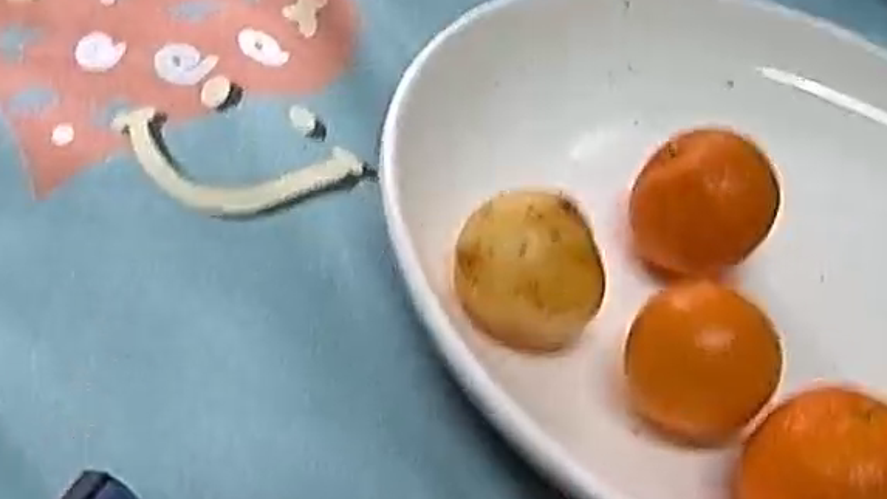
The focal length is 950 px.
[request] Measuring x from the photo's centre, increasing to the right, is the white oval plate at (833, 59)'s horizontal error negative or positive?
[reply] positive
[request] Which side of the image centre is crowded by the white oval plate at (833, 59), right or left?
[reply] right
